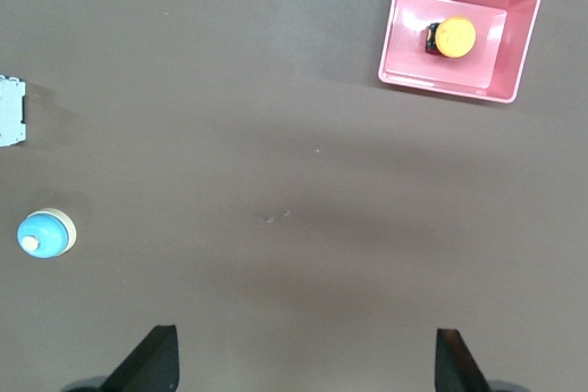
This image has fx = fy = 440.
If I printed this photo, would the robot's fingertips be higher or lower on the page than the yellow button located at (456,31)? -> lower
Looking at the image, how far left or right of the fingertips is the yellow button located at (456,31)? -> 12.7 centimetres right
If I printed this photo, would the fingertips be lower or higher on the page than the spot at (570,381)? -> higher
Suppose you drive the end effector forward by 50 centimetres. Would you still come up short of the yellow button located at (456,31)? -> no
